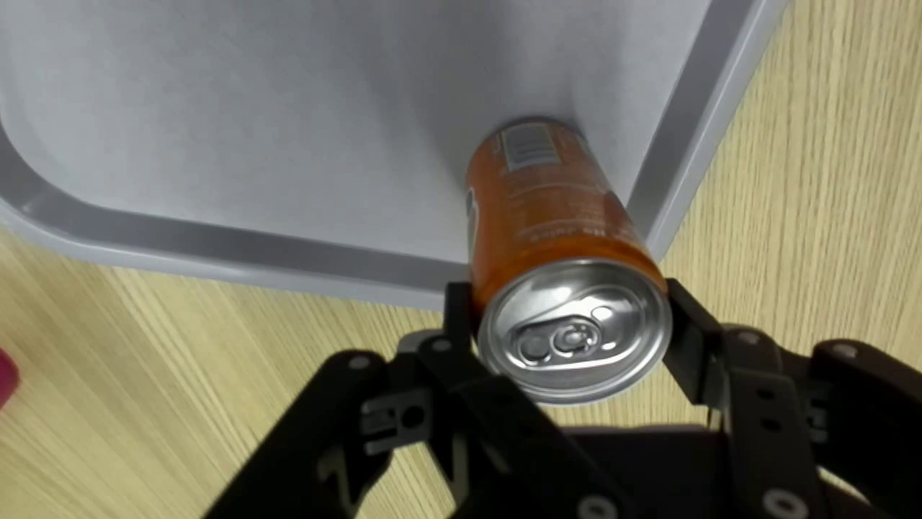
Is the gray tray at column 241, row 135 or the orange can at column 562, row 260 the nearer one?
The closer one is the orange can.
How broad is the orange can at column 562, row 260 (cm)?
I'd say 5.1 cm.
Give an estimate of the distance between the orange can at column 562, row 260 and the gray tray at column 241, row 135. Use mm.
It's about 154 mm.
